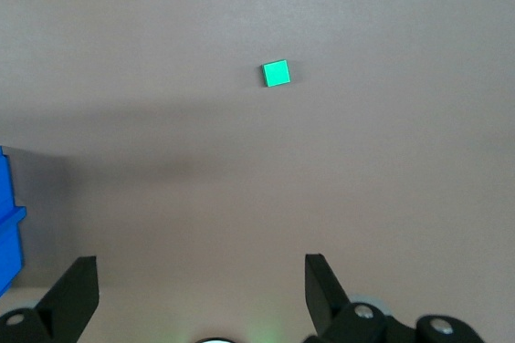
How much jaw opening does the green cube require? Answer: From the image, the width of the green cube is estimated at 0.039 m.
